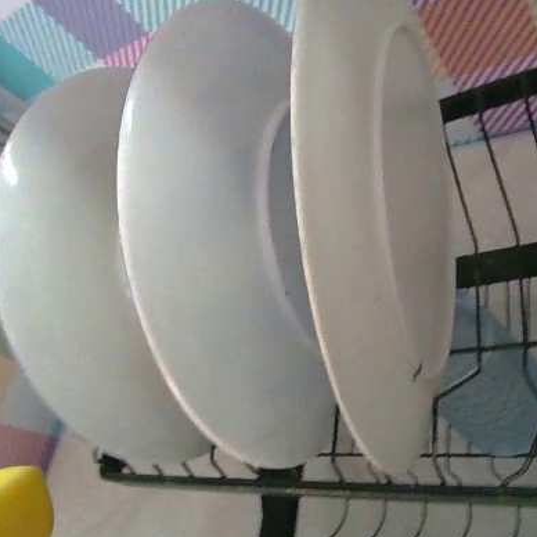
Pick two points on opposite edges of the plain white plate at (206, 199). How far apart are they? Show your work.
True size ≈ 16.5 cm
Edges: (189, 5), (245, 461)
Size in the image = √((245 - 189)² + (461 - 5)²) = 459 px
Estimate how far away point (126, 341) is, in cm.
22.6
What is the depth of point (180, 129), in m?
0.170
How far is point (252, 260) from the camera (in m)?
0.183
